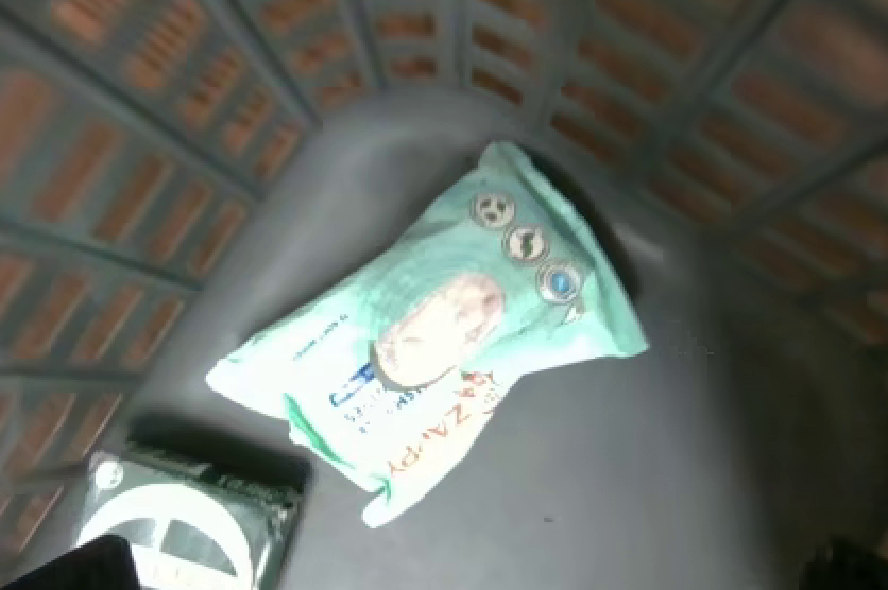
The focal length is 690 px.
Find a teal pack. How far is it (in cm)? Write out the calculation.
Pixel: (489, 302)
Opposite edges: (313, 450), (589, 230)
Apparent span = √((589 − 313)² + (450 − 230)²) = 353 px
True span ≈ 11.1 cm
Depth = focal length × true span ÷ apparent span = 690 × 11.1 ÷ 353 = 21.7 cm
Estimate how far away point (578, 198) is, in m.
0.235
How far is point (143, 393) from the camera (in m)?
0.230
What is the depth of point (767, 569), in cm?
23.2
